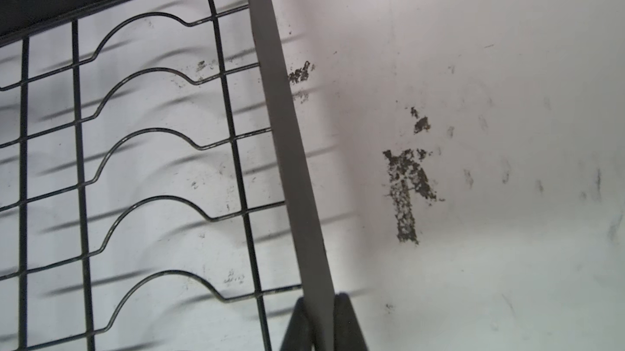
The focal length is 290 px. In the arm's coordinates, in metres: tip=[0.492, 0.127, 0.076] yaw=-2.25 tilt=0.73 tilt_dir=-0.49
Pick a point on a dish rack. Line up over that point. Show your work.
Dish rack: at (44, 156)
Going straight down, the gripper lands at: (340, 276)
Offset right in the image: about -0.175 m
Offset up in the image: about 0.063 m
Image right, in the arm's axes = (cos(yaw), sin(yaw)) = (cos(-2.25), sin(-2.25)) = (-0.628, -0.778)
Image up, in the arm's axes = (-sin(yaw), cos(yaw)) = (0.778, -0.628)
Move = offset right * image right + offset up * image up = -0.175 * (-0.628, -0.778) + 0.063 * (0.778, -0.628) = (0.159, 0.097) m
Goal = tip + move = (0.492, 0.127) + (0.159, 0.097) = (0.651, 0.224) m
Length of the move = sqrt(0.159^2 + 0.097^2) = 0.186 m
Lined up before moving (within 0.02 m)? 0.186 >= 0.02, so no
